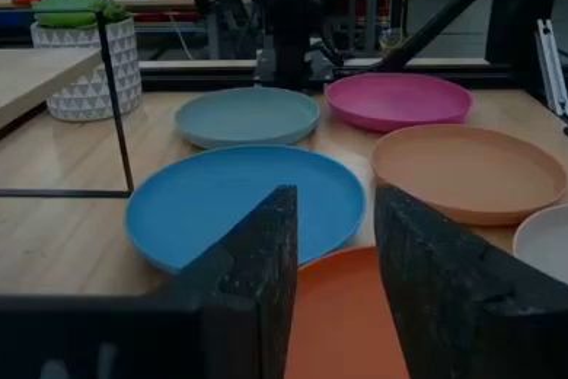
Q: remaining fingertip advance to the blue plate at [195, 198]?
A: Approx. 11 in.
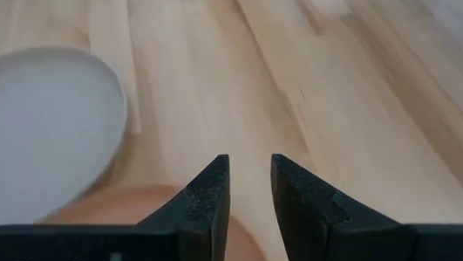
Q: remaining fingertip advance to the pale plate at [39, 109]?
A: Approx. 6 in.
